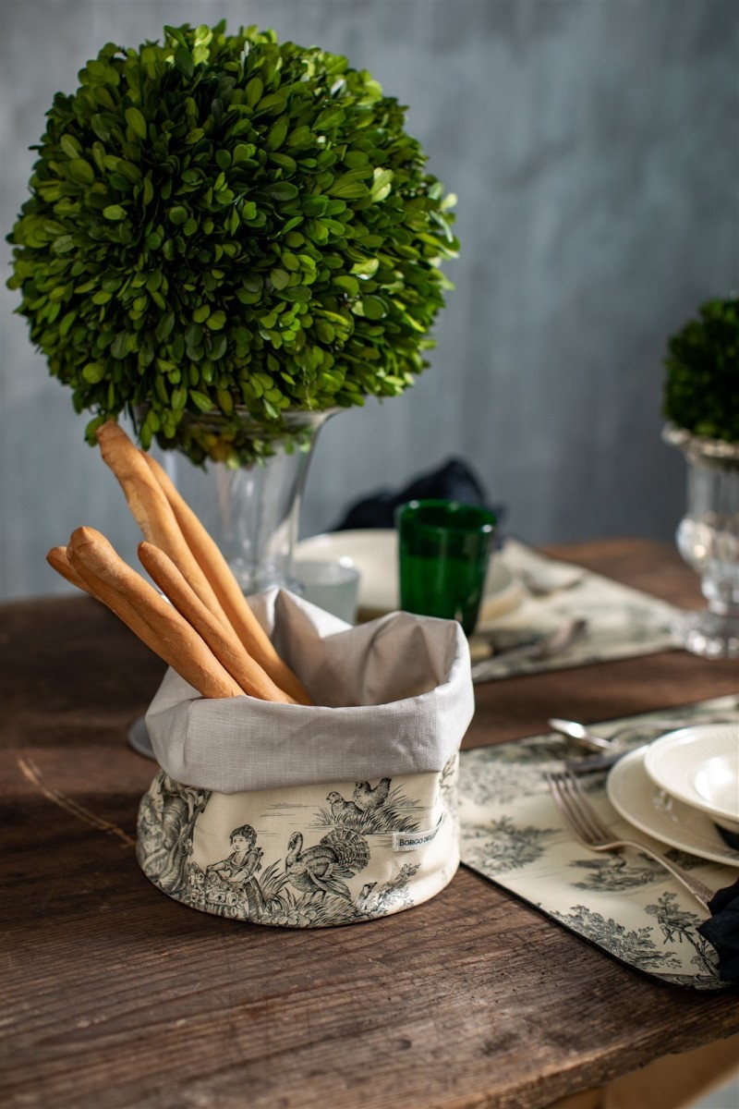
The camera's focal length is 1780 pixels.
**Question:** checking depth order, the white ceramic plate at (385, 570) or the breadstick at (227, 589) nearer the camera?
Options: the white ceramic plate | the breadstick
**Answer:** the breadstick

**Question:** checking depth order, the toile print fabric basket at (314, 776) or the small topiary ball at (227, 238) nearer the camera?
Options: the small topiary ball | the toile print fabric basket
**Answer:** the toile print fabric basket

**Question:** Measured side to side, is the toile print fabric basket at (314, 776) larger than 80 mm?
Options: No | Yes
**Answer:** Yes

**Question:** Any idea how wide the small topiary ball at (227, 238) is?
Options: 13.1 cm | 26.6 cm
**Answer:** 26.6 cm

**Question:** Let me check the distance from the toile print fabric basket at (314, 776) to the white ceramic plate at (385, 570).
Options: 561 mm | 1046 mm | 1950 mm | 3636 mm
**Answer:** 561 mm

